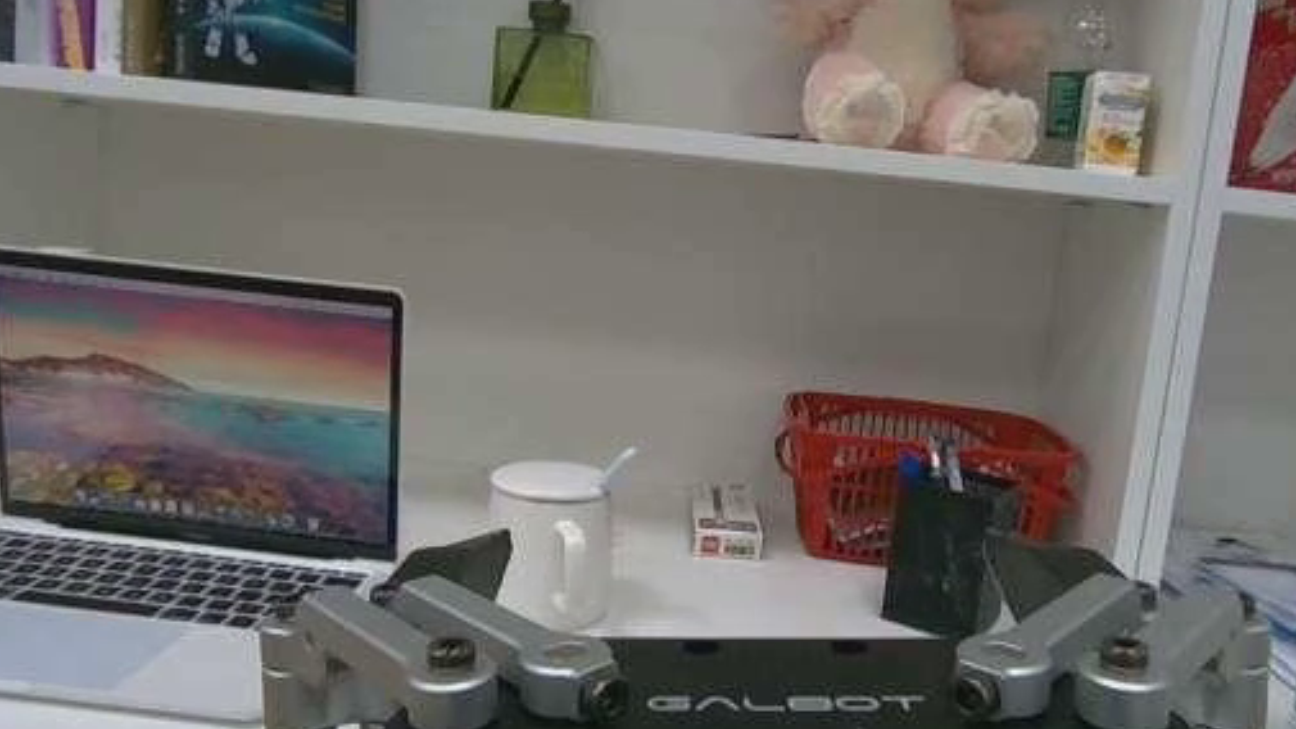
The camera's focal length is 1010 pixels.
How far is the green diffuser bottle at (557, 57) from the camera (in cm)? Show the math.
Physical size ≈ 8.9 cm
Opposite edges: (496, 54), (591, 60)
Apparent size = √((591 - 496)² + (60 - 54)²) = 95 px
Depth = focal length × physical size / apparent size = 1010 × 8.9 / 95 = 94.6 cm
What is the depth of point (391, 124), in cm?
62.1
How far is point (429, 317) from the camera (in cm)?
100.8
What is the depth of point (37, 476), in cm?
72.3
